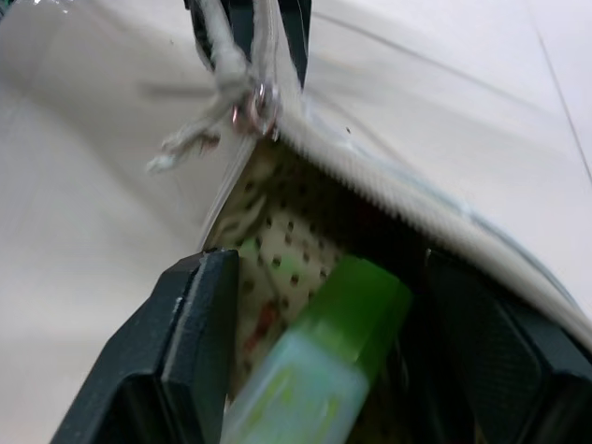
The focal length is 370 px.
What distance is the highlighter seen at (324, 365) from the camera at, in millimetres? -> 85
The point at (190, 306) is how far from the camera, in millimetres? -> 67
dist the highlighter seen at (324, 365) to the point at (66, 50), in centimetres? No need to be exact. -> 21
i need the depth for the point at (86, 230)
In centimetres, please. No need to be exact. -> 15
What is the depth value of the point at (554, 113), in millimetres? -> 298
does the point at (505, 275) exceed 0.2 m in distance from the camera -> no
